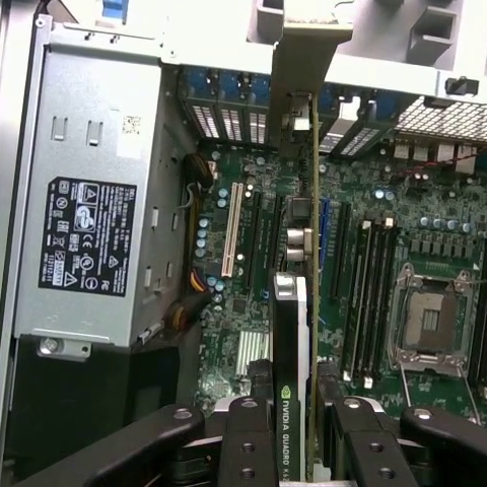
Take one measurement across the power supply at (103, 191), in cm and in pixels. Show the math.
Real span ~ 17.4 cm
Edge pixels: (90, 352), (115, 50)
Span in the image = sqrt((115 - 90)**2 + (352 - 50)**2) = 303 px
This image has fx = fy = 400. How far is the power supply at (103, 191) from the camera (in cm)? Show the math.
Depth = focal length * real span / span in the image = 400 * 17.4 / 303 = 23.0 cm
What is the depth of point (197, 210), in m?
0.361
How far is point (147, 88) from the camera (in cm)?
22.8
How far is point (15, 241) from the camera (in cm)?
22.3
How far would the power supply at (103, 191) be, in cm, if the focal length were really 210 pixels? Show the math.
Depth = focal length * real span / span in the image = 210 * 17.4 / 303 = 12.1 cm
